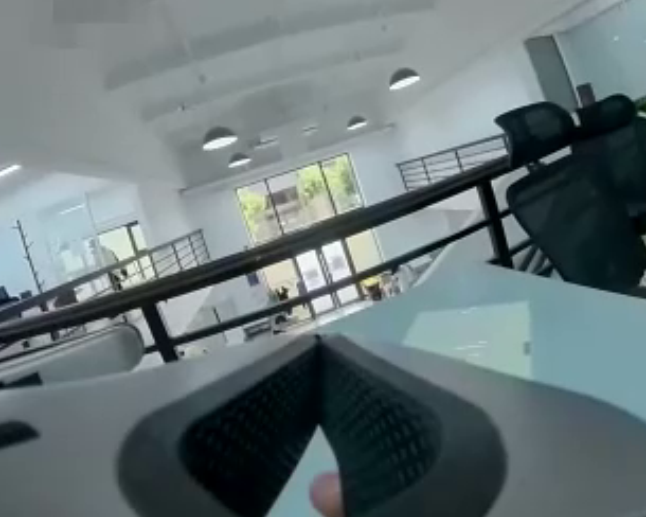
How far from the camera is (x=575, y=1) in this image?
2211mm

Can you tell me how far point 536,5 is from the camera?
2.671m

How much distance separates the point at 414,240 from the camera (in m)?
7.609

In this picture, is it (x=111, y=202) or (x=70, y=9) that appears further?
(x=111, y=202)

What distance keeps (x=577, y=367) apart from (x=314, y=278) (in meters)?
8.110

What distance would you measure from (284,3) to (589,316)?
4.522 metres

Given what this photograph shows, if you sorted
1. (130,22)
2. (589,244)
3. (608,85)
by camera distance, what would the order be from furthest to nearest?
(608,85) → (130,22) → (589,244)

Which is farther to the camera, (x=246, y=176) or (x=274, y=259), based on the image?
(x=246, y=176)

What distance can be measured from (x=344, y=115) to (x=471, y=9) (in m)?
3.583

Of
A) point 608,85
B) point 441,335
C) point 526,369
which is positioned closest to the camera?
point 526,369

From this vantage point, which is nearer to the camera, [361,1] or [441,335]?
[441,335]

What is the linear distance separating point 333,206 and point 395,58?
11.622ft

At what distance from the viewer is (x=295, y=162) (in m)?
6.838

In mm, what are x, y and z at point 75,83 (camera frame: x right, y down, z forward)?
(-3347, -2118, 3137)

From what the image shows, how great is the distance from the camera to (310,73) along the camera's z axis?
523.1 cm

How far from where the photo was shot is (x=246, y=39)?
12.095 ft

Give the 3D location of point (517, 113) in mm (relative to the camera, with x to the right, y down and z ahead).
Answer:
(654, -448, 877)

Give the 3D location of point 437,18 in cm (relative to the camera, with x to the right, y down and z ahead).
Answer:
(205.5, -406.7, 430.2)

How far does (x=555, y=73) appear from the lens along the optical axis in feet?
12.312

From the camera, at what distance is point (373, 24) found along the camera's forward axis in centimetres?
430.3

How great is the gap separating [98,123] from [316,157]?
4.453 metres

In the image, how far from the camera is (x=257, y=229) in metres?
7.008

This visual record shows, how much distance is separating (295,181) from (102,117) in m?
4.149
